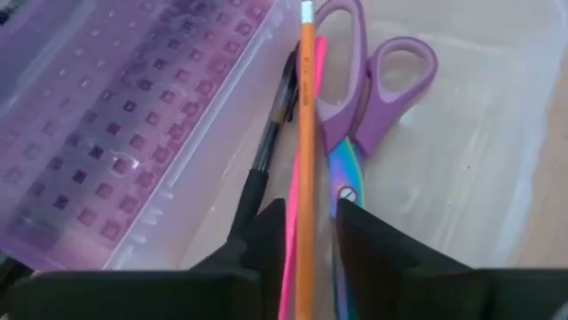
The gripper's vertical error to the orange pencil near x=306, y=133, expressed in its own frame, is 2.1 centimetres up.
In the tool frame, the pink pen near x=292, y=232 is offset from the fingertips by 0.7 centimetres left, 2.2 centimetres down and 2.0 centimetres forward.
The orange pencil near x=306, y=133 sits 4.5 centimetres from the gripper's fingertips.
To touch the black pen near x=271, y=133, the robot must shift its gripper 1.9 centimetres left, 1.6 centimetres up and 5.9 centimetres forward.
